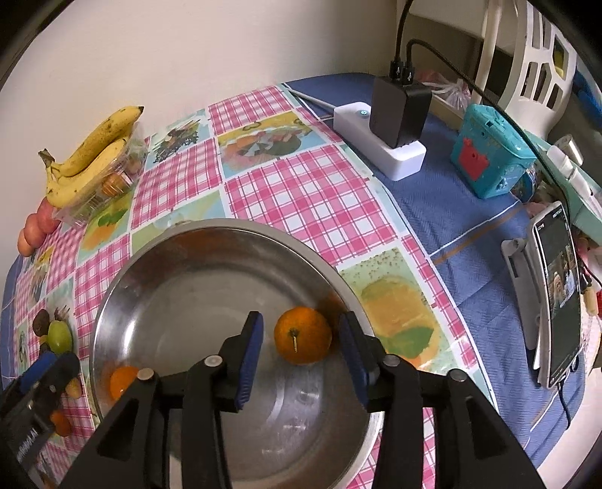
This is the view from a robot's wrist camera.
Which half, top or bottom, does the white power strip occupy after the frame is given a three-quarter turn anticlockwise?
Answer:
bottom
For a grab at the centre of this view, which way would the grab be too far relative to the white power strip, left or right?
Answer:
left
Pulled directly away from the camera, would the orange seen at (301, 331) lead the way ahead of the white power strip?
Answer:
no
